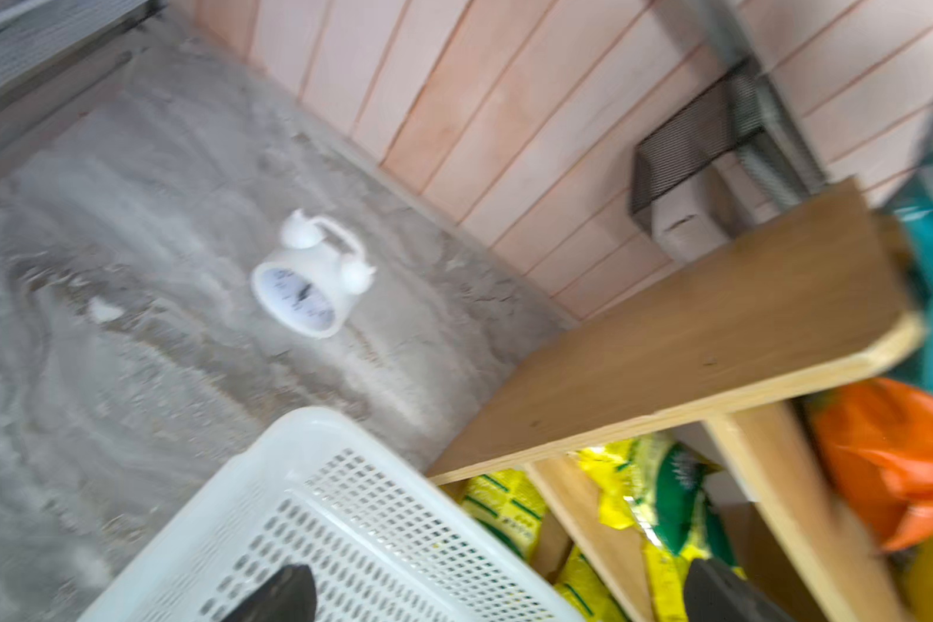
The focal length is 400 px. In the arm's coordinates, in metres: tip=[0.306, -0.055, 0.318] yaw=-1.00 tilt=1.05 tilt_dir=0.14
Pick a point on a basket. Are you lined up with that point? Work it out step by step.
Basket: pixel (373, 540)
Spot straight below the gripper: (275, 555)
Offset right in the picture ≈ 0.079 m
Offset up in the picture ≈ 0.011 m
Picture right, in the arm's axes = (cos(yaw), sin(yaw)) = (cos(-1.00), sin(-1.00)) = (0.540, -0.841)
Picture up, in the arm's axes = (-sin(yaw), cos(yaw)) = (0.841, 0.540)
Move = offset right × picture right + offset up × picture up = 0.079 × (0.540, -0.841) + 0.011 × (0.841, 0.540) = (0.052, -0.060) m
Goal = tip + move = (0.306, -0.055) + (0.052, -0.060) = (0.358, -0.115) m
Distance to move = √(0.052² + (-0.060)²) = 0.079 m
Lined up (within 0.02 m)? 0.079 ≥ 0.02, so no
